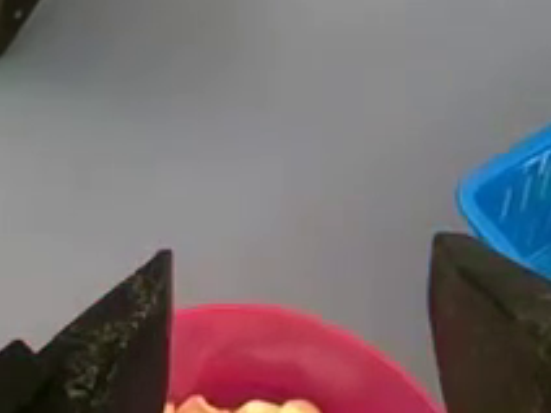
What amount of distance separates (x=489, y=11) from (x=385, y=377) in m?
0.16

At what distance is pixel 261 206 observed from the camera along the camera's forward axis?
276 millimetres

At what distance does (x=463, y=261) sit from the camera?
0.321 feet

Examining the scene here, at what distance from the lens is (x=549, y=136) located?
221 millimetres

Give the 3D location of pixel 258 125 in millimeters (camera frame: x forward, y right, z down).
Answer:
(289, -6, -28)

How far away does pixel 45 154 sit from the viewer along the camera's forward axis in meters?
0.28

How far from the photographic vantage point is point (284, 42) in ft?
1.00

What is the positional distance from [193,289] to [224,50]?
9.3 centimetres

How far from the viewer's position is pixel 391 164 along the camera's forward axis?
0.28 metres

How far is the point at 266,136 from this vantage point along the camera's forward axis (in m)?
0.29

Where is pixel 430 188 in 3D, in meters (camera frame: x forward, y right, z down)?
(0.279, 0.049, -0.006)

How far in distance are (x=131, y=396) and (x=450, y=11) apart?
0.26 m

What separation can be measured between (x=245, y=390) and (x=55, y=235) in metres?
0.08

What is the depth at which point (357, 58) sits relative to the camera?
0.994 feet

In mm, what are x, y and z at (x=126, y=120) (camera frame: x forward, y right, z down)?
(290, -53, -30)

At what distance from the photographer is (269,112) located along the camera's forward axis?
0.959 feet
